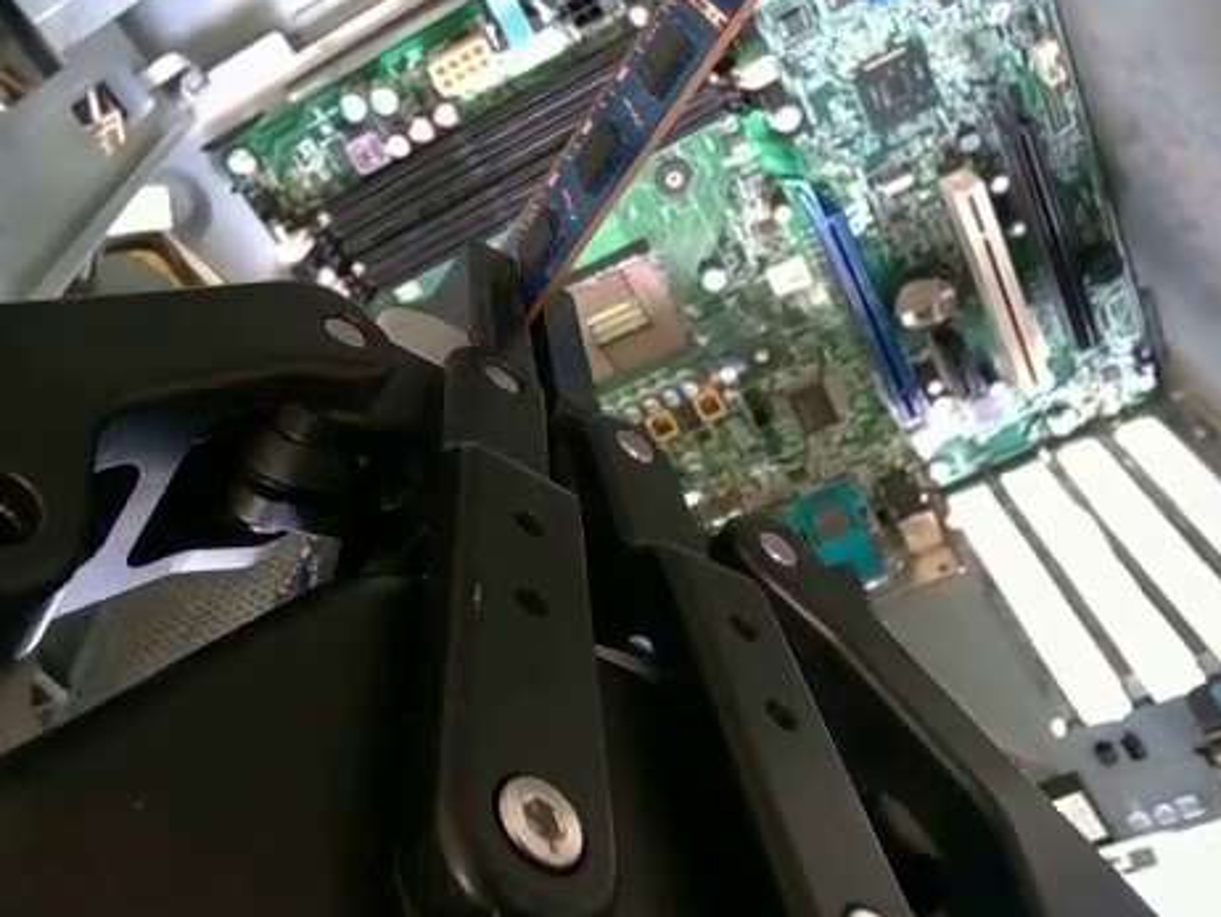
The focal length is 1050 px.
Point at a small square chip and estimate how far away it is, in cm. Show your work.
Pixel: (897, 83)
Endpoints: (862, 103), (930, 72)
Apparent size = √((930 - 862)² + (103 - 72)²) = 75 px
Actual size ≈ 2.2 cm
Distance = focal length × actual size / apparent size = 1050 × 2.2 / 75 = 30.8 cm
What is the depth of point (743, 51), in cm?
30.2
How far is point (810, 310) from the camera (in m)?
0.360
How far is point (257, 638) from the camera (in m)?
0.074
